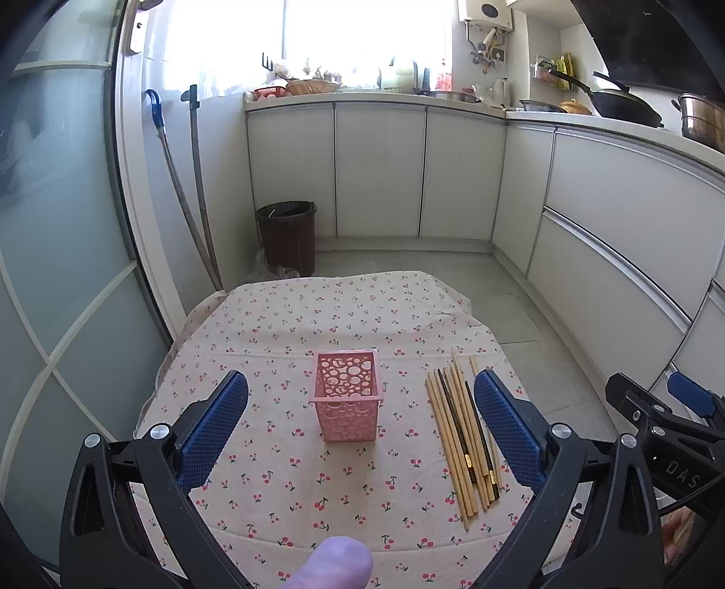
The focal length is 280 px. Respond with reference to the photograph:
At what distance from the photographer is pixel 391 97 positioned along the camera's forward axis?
3.192ft

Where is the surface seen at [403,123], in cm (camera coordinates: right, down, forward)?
(17.8, -75.7, 104.9)

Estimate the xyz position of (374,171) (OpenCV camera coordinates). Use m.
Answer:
(0.050, -0.559, 1.178)

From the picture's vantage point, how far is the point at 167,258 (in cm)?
59.3

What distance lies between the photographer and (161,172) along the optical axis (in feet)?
1.68

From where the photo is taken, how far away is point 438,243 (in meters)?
1.39

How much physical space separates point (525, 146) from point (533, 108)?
0.23 meters

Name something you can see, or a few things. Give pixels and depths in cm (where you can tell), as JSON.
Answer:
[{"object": "brown bin", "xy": [288, 235], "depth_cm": 104.3}, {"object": "pink perforated utensil basket", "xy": [348, 397]}]

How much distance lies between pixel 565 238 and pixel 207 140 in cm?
127.1

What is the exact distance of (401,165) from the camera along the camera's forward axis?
1.16 metres

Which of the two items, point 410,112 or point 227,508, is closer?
point 227,508

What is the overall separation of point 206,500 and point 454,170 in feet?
4.60

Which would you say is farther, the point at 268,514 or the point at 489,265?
the point at 489,265

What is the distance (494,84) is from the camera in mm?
1249

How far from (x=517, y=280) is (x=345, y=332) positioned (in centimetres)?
101.4

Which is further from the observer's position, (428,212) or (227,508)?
(428,212)

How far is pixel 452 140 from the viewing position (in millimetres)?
1088

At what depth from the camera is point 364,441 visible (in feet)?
1.08
